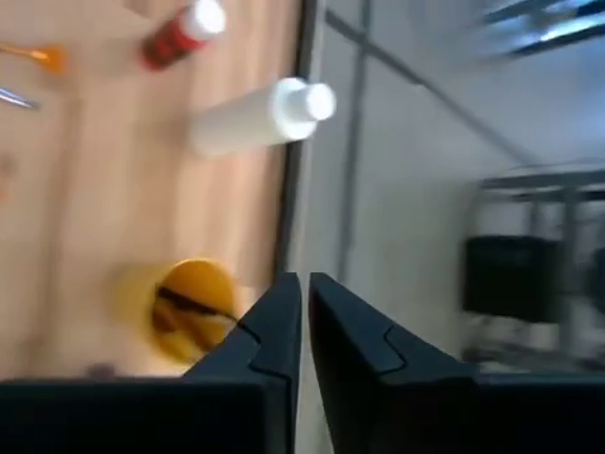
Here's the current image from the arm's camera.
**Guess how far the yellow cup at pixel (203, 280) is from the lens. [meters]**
0.3

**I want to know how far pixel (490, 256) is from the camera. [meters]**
2.5

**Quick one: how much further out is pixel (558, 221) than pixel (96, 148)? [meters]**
2.2

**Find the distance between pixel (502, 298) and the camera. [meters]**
2.5

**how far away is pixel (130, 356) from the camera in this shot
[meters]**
0.4

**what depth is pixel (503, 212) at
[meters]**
2.9

